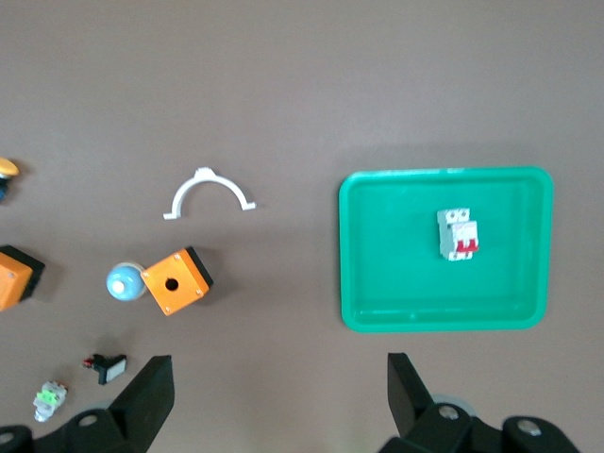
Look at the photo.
[INFO] camera-to-surface at (223, 187) distance: 0.599m
[INFO] depth reading for the surface at (178, 394): 0.658m
[INFO] the surface at (531, 341) range from camera: 0.618m
[INFO] depth to the surface at (564, 353): 0.619m
[INFO] estimated depth of the surface at (574, 289): 0.602m
[INFO] the surface at (79, 96) distance from lens: 0.584m
